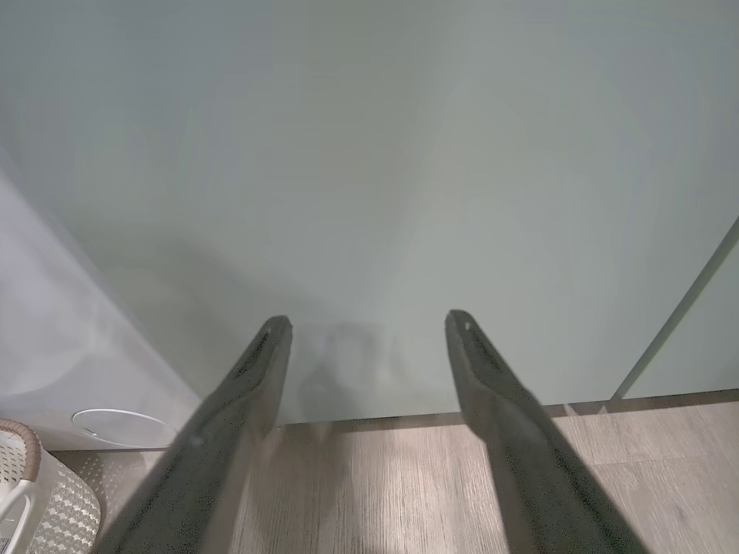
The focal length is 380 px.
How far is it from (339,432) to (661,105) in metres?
0.46

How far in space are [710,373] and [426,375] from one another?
1.034ft

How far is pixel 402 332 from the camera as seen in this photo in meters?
0.29

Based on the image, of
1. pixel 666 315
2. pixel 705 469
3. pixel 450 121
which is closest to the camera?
pixel 450 121

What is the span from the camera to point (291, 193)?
0.651 feet

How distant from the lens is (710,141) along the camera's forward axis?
0.19 metres

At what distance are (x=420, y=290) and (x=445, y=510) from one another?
300 mm

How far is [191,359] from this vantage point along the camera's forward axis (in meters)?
0.30

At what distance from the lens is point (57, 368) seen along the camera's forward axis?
305mm

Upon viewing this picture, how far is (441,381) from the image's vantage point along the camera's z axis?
357mm

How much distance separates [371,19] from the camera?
0.474ft

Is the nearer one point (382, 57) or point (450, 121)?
point (382, 57)

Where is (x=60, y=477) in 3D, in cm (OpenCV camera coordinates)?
(-32.1, 20.8, 36.5)

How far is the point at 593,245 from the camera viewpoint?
242 millimetres

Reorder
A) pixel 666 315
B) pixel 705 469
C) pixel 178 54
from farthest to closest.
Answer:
pixel 705 469 > pixel 666 315 > pixel 178 54

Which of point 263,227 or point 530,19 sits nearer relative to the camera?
point 530,19

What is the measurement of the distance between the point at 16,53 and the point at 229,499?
19.3cm

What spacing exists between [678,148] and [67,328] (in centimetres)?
41.5

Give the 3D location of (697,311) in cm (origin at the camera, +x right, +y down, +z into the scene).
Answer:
(27.7, 2.9, 30.5)

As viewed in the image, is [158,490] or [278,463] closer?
[158,490]

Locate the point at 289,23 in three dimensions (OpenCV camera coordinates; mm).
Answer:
(-32, -100, 143)

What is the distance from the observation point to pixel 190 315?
265mm

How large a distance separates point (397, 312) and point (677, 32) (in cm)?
21.4
